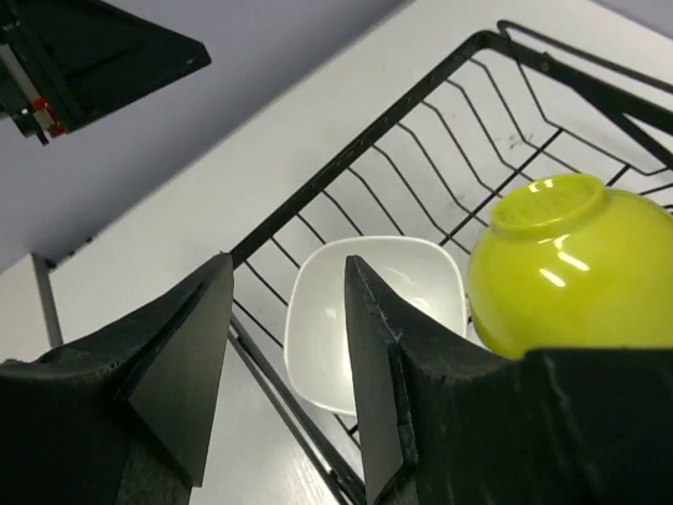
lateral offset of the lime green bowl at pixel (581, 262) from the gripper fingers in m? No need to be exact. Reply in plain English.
I'd say 0.12 m right.
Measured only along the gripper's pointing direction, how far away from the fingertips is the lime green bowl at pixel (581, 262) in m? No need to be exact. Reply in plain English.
0.03 m from the fingertips.
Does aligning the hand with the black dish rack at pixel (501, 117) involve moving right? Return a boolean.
true
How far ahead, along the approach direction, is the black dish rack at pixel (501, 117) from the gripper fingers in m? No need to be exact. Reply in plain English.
0.30 m forward.
